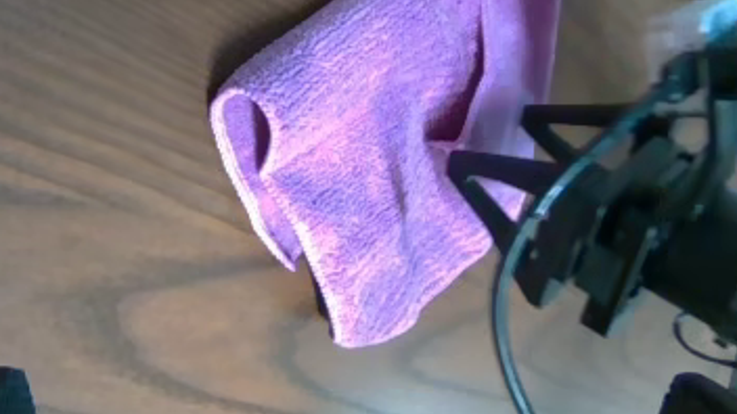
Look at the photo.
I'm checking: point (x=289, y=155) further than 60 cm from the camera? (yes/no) No
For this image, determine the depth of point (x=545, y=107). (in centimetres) 36.6
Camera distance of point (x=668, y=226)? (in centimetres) 27.8
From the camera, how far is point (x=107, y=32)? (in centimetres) 23.3
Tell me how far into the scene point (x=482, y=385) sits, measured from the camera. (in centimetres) 46.7
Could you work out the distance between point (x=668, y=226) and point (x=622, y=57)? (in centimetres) 30.2
